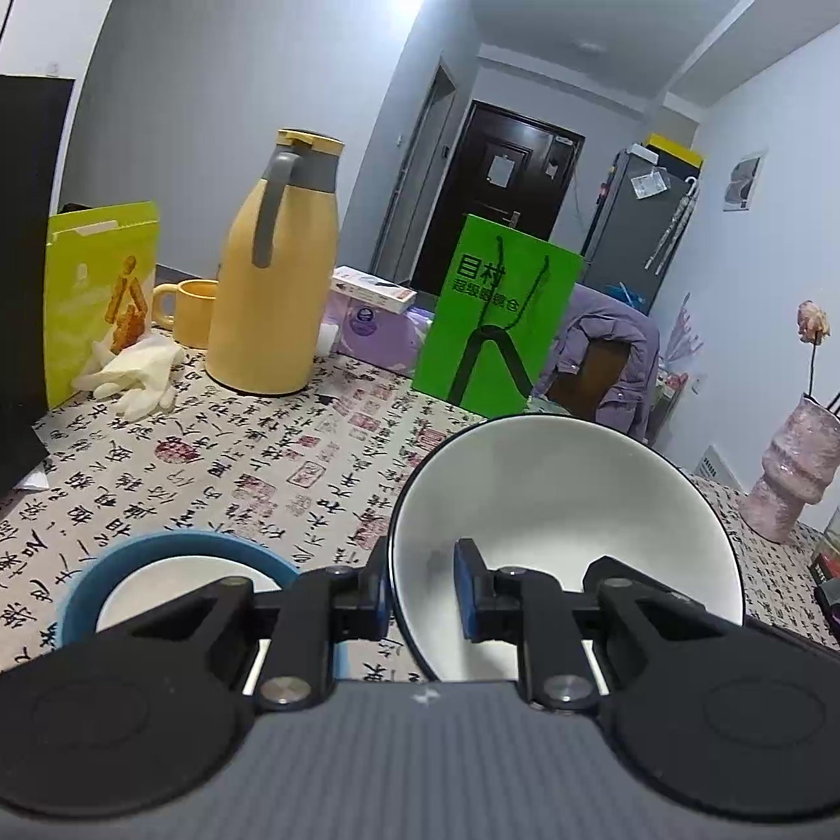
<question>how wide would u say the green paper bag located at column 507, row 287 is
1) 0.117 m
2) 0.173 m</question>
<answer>2</answer>
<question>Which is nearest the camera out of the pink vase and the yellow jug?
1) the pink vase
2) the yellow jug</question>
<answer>2</answer>
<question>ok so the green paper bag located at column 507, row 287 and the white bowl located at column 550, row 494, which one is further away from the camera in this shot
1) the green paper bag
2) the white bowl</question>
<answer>1</answer>
